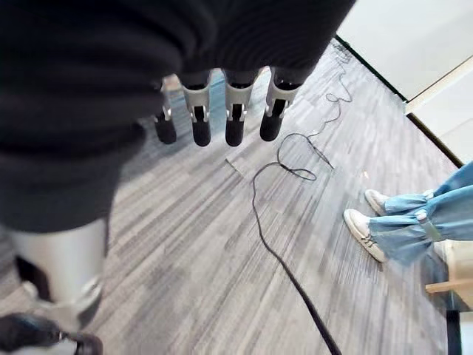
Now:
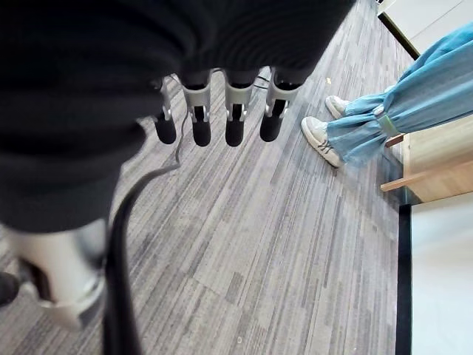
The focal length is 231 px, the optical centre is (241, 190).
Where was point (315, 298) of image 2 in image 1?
out of view
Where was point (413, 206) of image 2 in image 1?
on the gripper
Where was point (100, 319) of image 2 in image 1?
out of view
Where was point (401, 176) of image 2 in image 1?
on the gripper
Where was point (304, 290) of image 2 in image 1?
out of view
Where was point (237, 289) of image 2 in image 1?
out of view
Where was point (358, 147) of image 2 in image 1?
on the gripper
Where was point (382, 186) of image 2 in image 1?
on the gripper
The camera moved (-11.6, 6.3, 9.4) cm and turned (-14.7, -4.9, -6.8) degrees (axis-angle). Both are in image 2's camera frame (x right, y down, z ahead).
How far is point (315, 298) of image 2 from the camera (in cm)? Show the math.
Same point in image 1: out of view, so can't triangulate
Estimated depth ≈ 50.1 cm
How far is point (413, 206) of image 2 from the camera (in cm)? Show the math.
Same point in image 1: it moves with the camera, so can't triangulate
Estimated depth ≈ 6.4 cm
